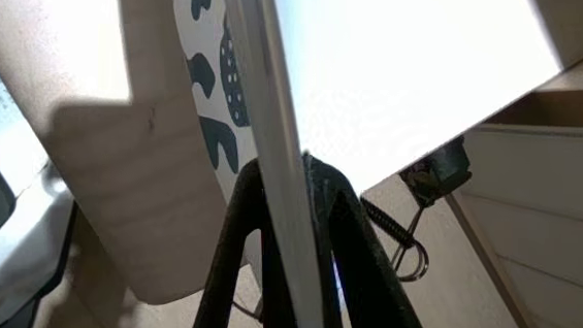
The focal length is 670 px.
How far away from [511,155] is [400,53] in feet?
2.119

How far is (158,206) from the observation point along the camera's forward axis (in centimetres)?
26.0

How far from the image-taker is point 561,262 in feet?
3.050

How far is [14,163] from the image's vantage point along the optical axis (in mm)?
726

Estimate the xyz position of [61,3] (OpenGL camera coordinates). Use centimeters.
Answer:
(-8.7, 6.0, -24.3)

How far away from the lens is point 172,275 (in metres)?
0.267

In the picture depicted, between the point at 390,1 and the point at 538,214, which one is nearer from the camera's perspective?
the point at 390,1

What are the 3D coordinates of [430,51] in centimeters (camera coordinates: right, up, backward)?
(5.5, 4.7, -28.5)

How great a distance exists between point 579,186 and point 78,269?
69.4cm

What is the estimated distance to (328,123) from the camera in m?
0.275

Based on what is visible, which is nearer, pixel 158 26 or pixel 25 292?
pixel 158 26

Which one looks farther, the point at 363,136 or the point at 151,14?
the point at 363,136

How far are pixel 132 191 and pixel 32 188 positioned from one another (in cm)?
53.3

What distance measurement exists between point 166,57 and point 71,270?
809 millimetres

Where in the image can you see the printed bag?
(209,33)

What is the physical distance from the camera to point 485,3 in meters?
0.290

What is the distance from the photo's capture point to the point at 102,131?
0.830ft

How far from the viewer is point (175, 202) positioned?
26.1 cm
